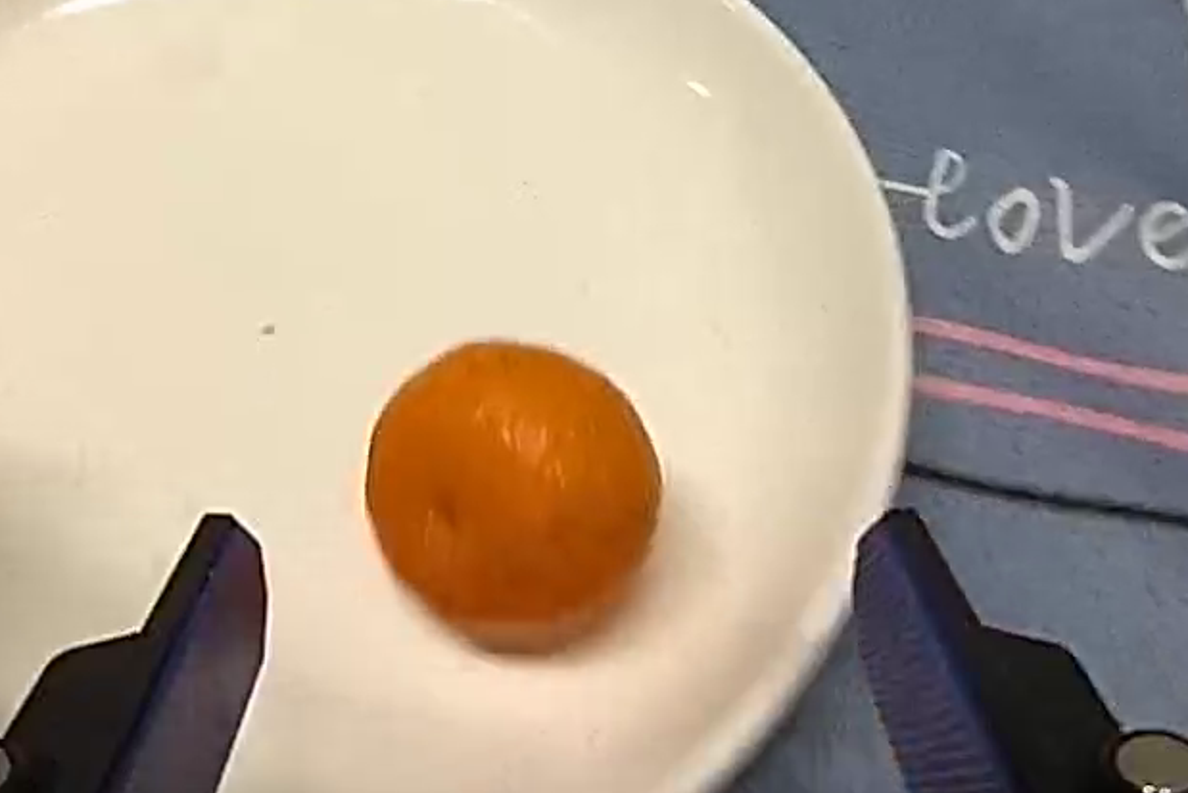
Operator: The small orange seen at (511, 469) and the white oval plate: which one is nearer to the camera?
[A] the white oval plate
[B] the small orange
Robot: B
